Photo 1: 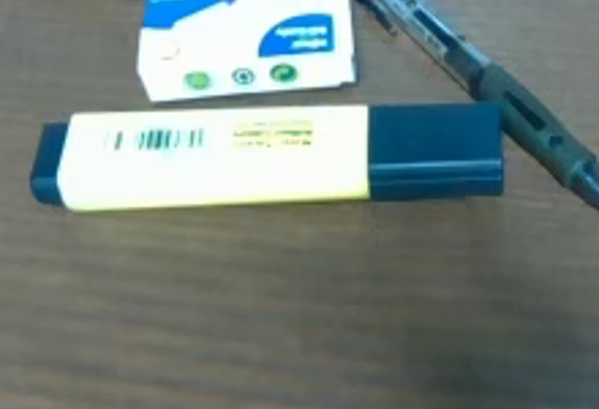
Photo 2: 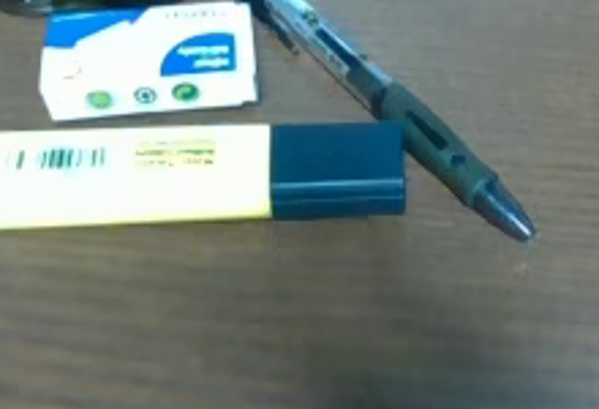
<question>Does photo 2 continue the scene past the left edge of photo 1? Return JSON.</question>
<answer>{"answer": "no"}</answer>
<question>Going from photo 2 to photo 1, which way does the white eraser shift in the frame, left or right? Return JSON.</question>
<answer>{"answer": "right"}</answer>
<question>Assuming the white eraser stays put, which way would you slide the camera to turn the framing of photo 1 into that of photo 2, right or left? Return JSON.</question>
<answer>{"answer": "right"}</answer>
